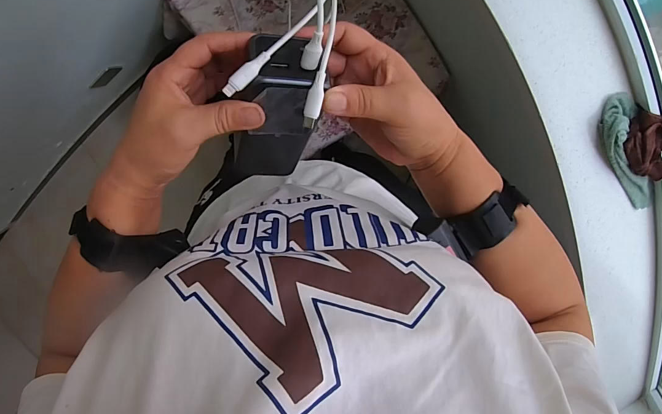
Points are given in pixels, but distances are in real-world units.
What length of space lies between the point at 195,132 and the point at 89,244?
0.13m

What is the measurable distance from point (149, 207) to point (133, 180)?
0.125 ft

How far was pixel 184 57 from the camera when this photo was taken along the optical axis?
23.0cm

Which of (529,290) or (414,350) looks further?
(529,290)

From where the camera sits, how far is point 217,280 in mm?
212

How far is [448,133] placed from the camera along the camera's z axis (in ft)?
0.89

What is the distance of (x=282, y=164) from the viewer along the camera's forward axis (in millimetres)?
327

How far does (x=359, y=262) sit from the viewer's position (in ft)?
0.73

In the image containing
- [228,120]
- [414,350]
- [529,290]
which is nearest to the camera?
[414,350]

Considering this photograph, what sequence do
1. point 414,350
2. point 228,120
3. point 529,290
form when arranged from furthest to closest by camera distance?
point 529,290, point 228,120, point 414,350

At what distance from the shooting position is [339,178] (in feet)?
1.33

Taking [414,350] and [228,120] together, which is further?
[228,120]

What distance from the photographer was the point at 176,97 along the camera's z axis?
0.756 ft

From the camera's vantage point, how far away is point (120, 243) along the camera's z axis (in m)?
0.26

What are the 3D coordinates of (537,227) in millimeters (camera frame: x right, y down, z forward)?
(174, 10, 280)

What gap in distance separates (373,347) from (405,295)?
0.04 m

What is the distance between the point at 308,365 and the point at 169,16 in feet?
2.79

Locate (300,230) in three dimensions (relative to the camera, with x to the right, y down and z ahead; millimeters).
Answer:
(-22, 17, 268)

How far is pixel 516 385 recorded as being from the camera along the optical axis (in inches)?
6.75

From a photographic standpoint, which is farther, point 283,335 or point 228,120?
point 228,120

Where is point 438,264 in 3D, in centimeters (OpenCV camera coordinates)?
(6.9, 3.4, 23.1)

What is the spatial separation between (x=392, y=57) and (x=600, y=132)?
324 millimetres

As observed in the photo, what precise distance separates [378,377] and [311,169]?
0.28 meters
